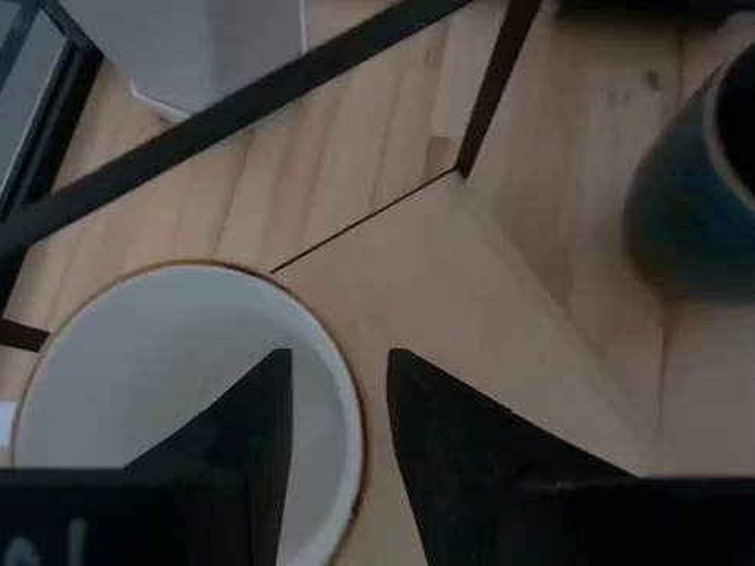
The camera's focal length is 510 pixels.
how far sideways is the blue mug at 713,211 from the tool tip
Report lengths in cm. Looks like 13.9 centimeters right.
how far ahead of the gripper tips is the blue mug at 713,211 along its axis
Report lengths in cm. Approximately 8.5 centimeters.
